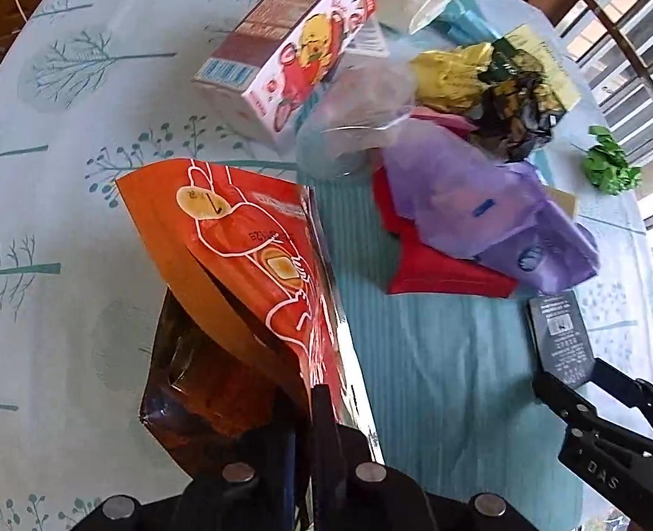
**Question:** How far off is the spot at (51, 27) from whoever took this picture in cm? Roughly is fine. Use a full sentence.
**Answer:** From the viewpoint of this photo, the spot at (51, 27) is 19 cm away.

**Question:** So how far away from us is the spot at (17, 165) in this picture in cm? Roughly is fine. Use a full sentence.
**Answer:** The distance between the lens and the spot at (17, 165) is 15 cm.

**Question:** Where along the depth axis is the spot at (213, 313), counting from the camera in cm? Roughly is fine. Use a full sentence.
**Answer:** The spot at (213, 313) is at a depth of 9 cm.

